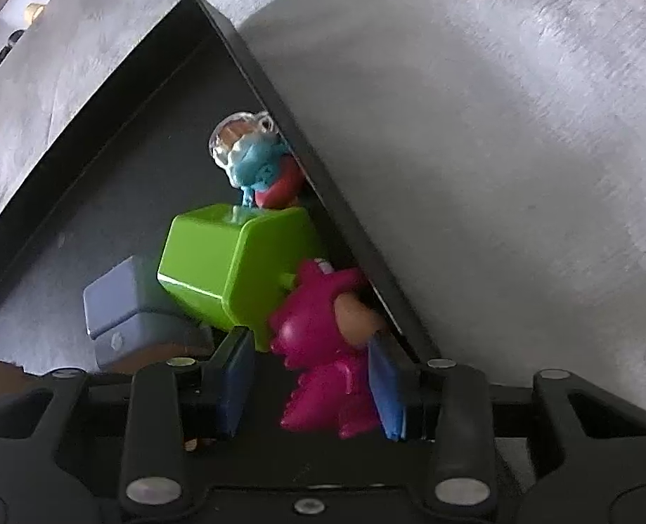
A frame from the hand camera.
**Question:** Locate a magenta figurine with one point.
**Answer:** x=323, y=349

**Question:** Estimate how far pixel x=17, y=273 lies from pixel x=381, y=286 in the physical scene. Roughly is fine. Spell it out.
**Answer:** Thirty-three centimetres

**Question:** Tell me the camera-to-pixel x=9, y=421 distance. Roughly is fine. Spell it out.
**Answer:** Seven centimetres

